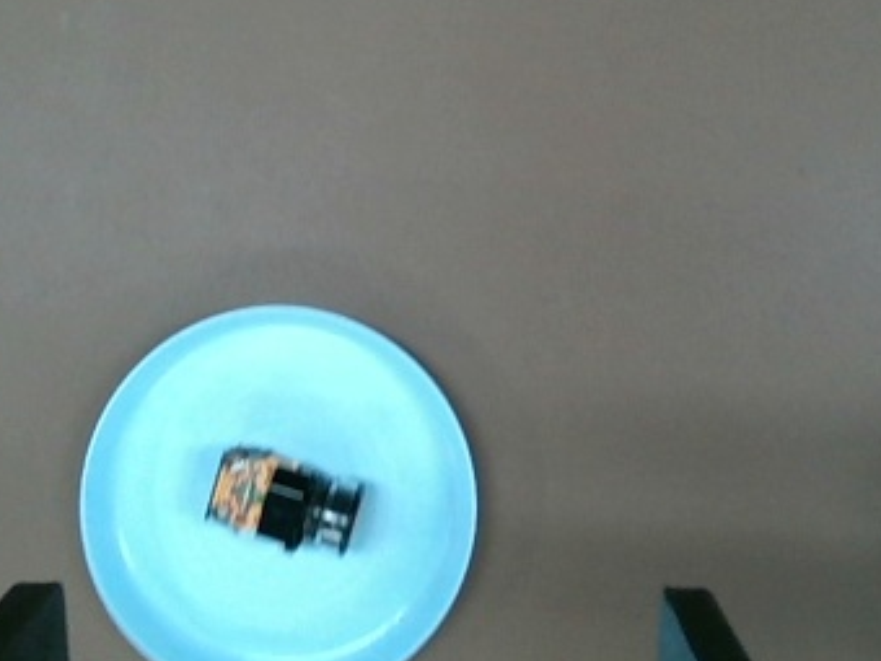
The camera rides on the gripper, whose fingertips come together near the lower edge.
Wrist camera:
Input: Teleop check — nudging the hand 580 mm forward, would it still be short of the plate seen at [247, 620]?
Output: No
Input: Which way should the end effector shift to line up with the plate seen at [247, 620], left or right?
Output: Left!
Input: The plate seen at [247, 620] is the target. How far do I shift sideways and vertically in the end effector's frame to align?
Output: Left: 76 mm and down: 139 mm
